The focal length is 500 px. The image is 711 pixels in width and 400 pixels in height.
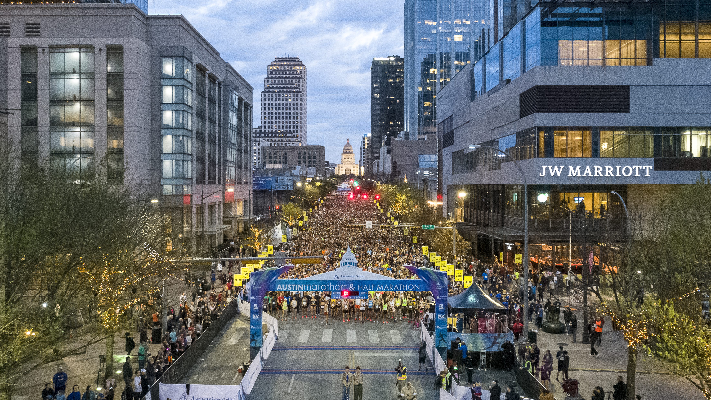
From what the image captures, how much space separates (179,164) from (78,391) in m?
37.4

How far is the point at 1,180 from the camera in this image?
49.7ft

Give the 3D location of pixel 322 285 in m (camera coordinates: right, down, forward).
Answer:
(-1.60, 4.10, 24.16)

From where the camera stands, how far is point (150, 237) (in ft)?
94.0

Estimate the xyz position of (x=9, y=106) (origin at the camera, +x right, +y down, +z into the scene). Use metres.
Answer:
(-32.51, -8.75, 46.02)

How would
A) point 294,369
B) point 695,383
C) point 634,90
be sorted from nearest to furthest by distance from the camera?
point 695,383
point 294,369
point 634,90

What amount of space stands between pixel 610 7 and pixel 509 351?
119 feet

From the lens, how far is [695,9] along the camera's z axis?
44343 mm

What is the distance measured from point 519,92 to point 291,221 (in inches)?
1547

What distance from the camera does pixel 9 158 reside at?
65.4 ft

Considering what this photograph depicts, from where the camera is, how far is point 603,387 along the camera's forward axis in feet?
64.3

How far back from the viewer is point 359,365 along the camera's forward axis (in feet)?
74.8

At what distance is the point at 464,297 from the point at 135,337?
17.6 metres

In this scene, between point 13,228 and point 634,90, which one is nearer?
point 13,228

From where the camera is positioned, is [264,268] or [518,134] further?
[518,134]

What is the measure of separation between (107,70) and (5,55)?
9789 mm

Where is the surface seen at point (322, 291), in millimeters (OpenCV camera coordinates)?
(-2149, 5933, 32529)

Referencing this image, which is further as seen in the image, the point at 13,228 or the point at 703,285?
the point at 703,285

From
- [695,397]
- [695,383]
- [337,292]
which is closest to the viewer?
[695,383]

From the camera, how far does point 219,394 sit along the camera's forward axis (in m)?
17.6

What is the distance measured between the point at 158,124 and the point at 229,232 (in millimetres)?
19552

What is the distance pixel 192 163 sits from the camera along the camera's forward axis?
5411cm

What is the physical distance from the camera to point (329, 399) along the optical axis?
18.9 meters
